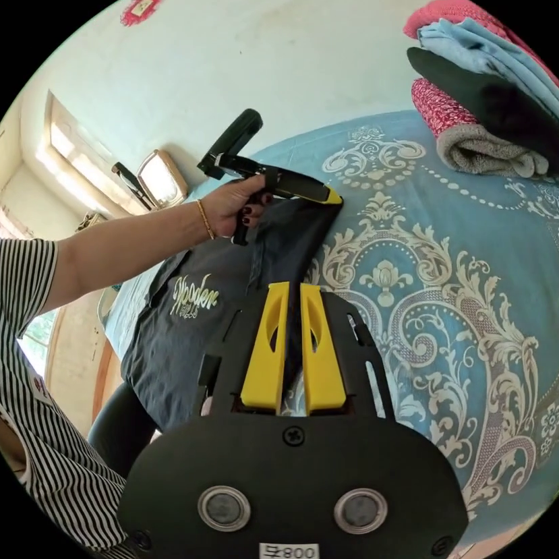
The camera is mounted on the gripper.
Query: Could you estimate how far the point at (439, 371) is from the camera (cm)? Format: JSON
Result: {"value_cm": 10.0}
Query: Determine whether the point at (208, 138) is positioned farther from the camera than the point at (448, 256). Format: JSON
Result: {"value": true}
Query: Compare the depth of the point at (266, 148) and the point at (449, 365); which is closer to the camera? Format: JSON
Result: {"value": "point at (449, 365)"}
